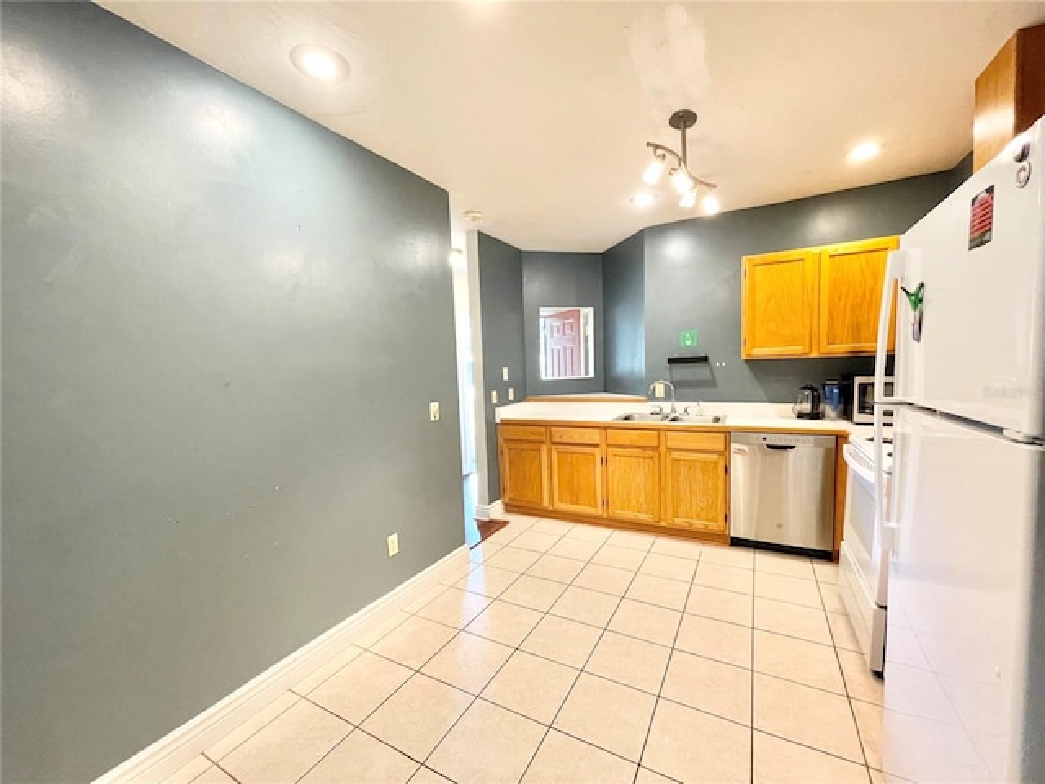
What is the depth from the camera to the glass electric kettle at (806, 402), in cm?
295.4
